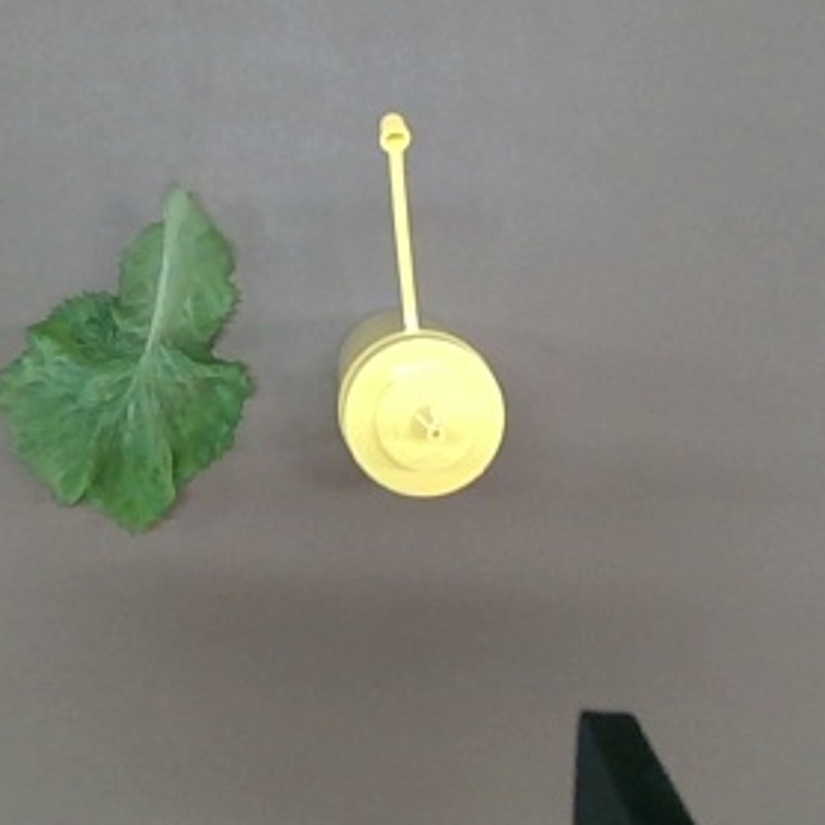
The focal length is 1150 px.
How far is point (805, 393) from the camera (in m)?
0.599
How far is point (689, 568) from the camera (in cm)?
60.5
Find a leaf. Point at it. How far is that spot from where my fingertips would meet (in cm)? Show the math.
Where the fingertips would meet: at (249, 741), depth ≈ 16.4 cm
Leaf: at (117, 399), depth ≈ 58.1 cm
Ahead = object depth − fingertip depth = 58.1 − 16.4 = 41.7 cm
Right of the fingertips ≈ -9.4 cm
Down from the fingertips ≈ -2.1 cm
Straight-line distance = √(ahead² + right² + down²) = √(41.7² + (-9.4)² + (-2.1)²) = 42.8 cm
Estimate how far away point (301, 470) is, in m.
0.602
